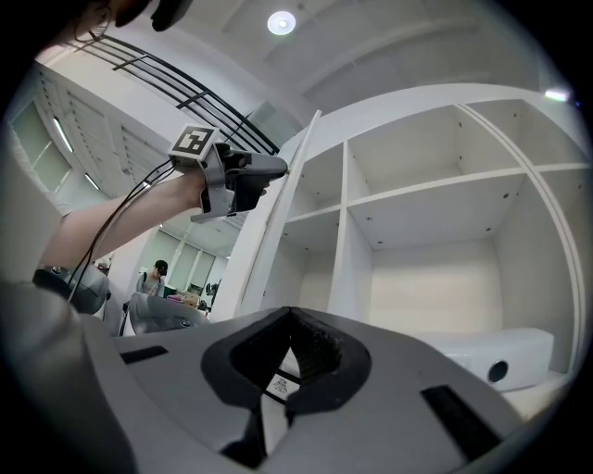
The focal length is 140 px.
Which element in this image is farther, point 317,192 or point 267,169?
point 317,192

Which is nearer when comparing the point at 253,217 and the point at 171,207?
the point at 171,207

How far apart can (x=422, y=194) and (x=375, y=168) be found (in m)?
0.361

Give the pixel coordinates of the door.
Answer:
(264, 242)

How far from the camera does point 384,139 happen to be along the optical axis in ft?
1.227

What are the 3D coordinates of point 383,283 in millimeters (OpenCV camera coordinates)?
(269, 142, 374)

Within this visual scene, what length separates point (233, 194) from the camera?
21.1cm

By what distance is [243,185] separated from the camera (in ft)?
0.765

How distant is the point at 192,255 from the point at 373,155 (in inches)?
263.71

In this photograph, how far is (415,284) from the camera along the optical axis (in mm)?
310

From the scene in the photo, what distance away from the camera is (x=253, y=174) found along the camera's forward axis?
0.222m

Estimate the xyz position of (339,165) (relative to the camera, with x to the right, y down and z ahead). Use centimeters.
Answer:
(18.4, -29.7, 52.4)

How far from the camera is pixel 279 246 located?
0.509 m

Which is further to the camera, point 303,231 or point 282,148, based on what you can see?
point 282,148

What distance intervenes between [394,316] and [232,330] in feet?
1.416

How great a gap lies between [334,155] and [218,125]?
2238 mm

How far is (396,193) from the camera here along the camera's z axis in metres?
0.224

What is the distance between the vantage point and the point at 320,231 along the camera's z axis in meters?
0.420
